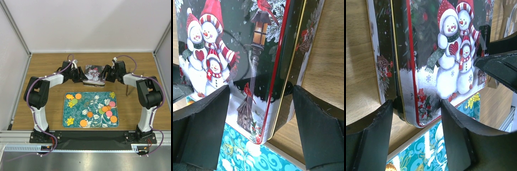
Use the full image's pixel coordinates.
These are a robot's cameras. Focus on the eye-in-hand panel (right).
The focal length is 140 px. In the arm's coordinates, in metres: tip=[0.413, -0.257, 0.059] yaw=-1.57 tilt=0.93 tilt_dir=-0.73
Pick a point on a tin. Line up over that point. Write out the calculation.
Tin: pixel (428, 61)
Spot straight below the gripper: (417, 103)
Gap right in the picture ≈ 0.001 m
Gap up in the picture ≈ 0.045 m
Picture right, in the arm's axes = (cos(yaw), sin(yaw)) = (cos(-1.57), sin(-1.57)) = (0.001, -1.000)
Picture up, in the arm's axes = (-sin(yaw), cos(yaw)) = (1.000, 0.001)
Move = gap right · picture right + gap up · picture up = 0.001 · (0.001, -1.000) + 0.045 · (1.000, 0.001) = (0.045, -0.001) m
New position = tip + move = (0.413, -0.257) + (0.045, -0.001) = (0.458, -0.258) m
Distance to move = √(0.045² + (-0.001)²) = 0.045 m
Lined up before the move (within 0.02 m)? 0.045 ≥ 0.02, so no
